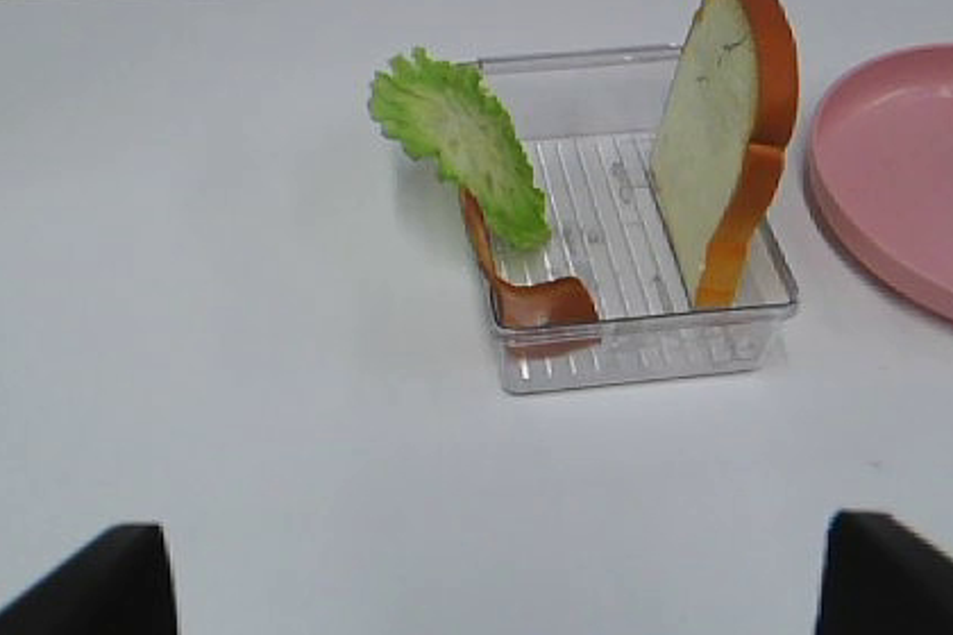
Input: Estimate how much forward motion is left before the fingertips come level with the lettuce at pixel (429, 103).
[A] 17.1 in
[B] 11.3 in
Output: [A] 17.1 in
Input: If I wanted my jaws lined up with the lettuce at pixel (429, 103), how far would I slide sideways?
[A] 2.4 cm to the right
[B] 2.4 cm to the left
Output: [B] 2.4 cm to the left
